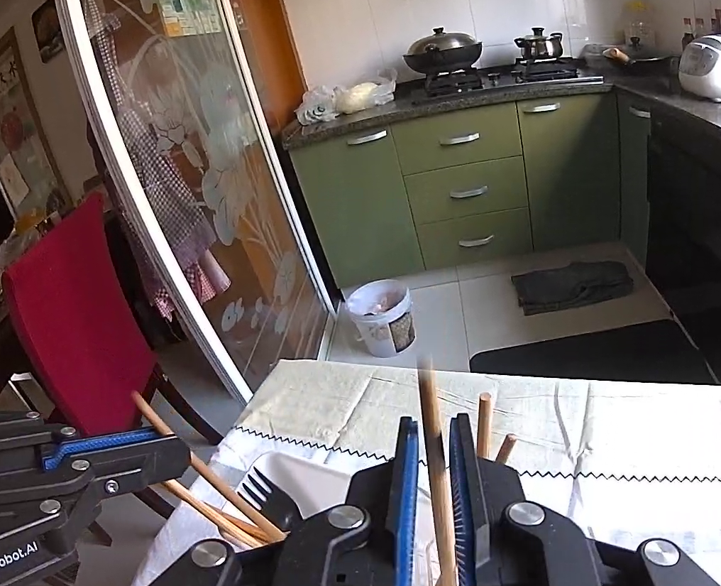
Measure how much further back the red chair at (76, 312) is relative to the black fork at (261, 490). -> 0.69m.
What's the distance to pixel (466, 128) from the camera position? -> 1.52m.
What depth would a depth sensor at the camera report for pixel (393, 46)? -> 1.86m.
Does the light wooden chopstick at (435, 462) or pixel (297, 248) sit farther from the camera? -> Pixel (297, 248).
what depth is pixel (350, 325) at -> 1.89m.
